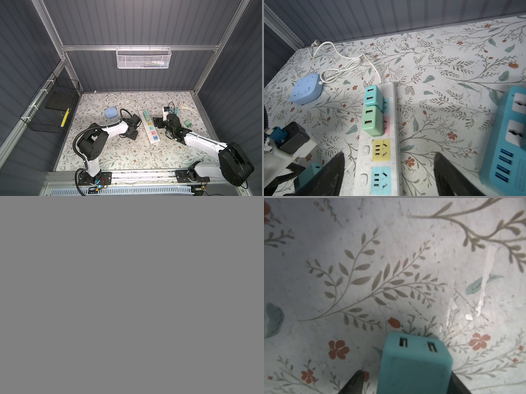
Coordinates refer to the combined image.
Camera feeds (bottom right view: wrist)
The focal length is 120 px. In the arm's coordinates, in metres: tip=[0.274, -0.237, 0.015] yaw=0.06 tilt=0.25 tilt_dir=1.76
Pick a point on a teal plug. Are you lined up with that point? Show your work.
Teal plug: pixel (413, 379)
Spot straight below the gripper: (402, 377)
Error right in the image ≈ 0.006 m
Error up in the image ≈ 0.018 m
Image right, in the arm's axes = (cos(yaw), sin(yaw)) = (cos(0.06), sin(0.06)) = (0.998, 0.060)
Image up, in the arm's axes = (-sin(yaw), cos(yaw)) = (-0.060, 0.998)
Move = error right × image right + error up × image up = 0.006 × (0.998, 0.060) + 0.018 × (-0.060, 0.998) = (0.005, 0.018) m
New position = tip + move = (0.274, -0.237) + (0.005, 0.018) = (0.279, -0.219) m
Distance to move = √(0.005² + 0.018²) = 0.019 m
Lined up (within 0.02 m)? 0.019 < 0.02, so yes
